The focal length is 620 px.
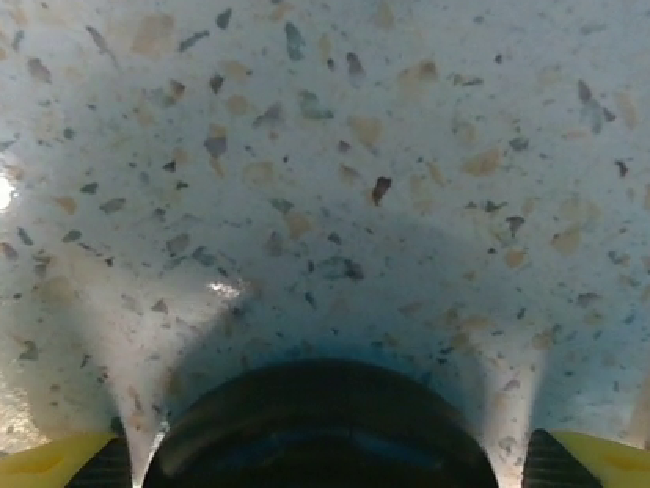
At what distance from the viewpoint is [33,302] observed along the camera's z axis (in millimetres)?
80

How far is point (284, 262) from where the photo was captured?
79mm

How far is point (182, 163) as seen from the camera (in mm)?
72

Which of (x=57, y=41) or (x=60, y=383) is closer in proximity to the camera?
(x=57, y=41)

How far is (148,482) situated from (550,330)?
0.190 feet

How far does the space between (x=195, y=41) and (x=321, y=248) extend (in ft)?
0.095

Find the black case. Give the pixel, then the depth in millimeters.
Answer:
(321, 479), 72 millimeters

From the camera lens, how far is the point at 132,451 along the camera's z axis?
93mm

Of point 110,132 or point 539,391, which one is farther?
point 539,391

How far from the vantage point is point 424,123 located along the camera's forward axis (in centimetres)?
7.1

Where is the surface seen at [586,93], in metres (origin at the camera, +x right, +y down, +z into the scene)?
(0.030, -0.017, 0.070)

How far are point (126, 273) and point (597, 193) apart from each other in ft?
0.197

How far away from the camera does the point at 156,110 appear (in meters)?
0.069

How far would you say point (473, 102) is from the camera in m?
0.070

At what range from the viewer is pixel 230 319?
0.271 feet

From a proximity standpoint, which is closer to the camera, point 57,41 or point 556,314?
point 57,41

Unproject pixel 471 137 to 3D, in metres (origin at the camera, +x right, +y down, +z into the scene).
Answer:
(0.017, -0.012, 0.072)
